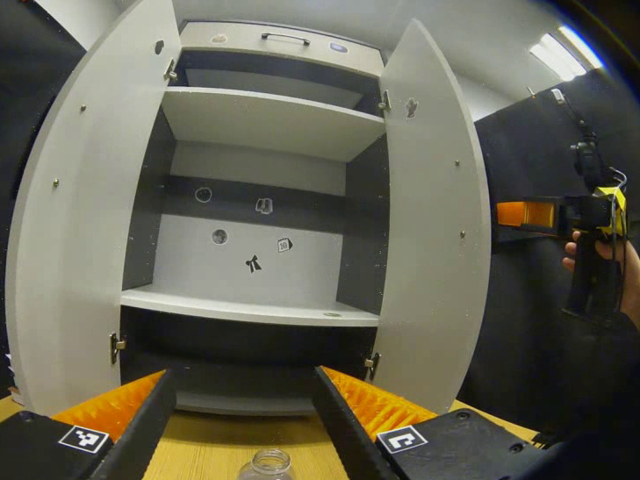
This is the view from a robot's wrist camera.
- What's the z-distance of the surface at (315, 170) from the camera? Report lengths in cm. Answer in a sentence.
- The distance between the camera and the surface at (315, 170) comes out to 70.8 cm.
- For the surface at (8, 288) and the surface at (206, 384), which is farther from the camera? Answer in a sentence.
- When the surface at (8, 288) and the surface at (206, 384) are compared by camera distance, the farther is the surface at (206, 384).
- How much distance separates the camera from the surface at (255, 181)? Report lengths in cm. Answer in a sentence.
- Seen from the camera, the surface at (255, 181) lies at a depth of 65.3 cm.
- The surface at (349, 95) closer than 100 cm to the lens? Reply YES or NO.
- YES
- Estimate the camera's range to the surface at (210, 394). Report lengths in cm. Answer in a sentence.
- The surface at (210, 394) has a depth from the camera of 39.0 cm.
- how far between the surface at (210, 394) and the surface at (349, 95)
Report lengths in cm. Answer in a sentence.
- The surface at (349, 95) lies at a distance from the surface at (210, 394) of about 78.8 cm.
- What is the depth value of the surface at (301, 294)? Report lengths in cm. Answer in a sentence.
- From the lens, the surface at (301, 294) is about 67.9 cm away.
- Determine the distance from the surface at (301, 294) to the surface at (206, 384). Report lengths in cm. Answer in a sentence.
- The vector from the surface at (301, 294) to the surface at (206, 384) has a length of 33.4 cm.
